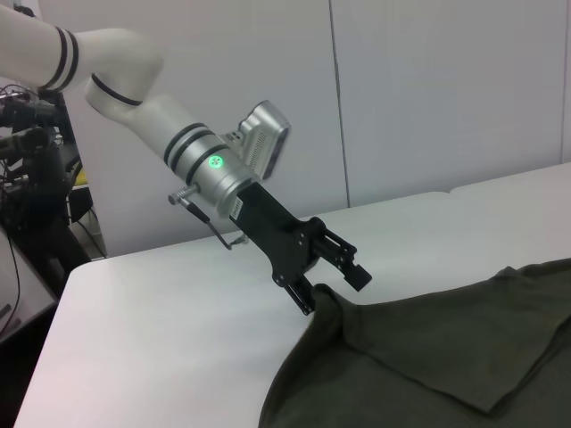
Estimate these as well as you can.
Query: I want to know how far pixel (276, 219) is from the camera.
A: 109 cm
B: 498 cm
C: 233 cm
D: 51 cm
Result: D: 51 cm
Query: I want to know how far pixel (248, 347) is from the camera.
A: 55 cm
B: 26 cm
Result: A: 55 cm
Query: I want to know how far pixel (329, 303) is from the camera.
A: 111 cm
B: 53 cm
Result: B: 53 cm
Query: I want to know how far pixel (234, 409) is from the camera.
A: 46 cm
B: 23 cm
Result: A: 46 cm
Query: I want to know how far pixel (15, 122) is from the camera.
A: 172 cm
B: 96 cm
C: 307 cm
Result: A: 172 cm
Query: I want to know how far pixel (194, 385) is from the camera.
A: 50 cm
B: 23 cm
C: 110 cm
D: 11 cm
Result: A: 50 cm
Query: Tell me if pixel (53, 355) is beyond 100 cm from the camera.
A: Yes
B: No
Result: B: No
